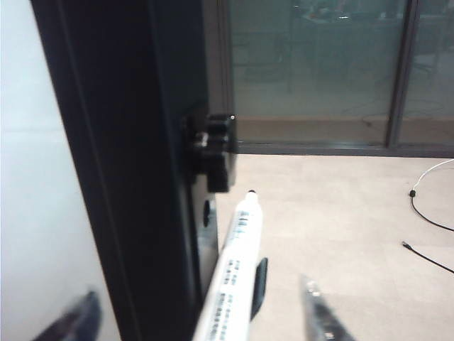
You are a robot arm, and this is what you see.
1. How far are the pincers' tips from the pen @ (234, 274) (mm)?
15 millimeters.
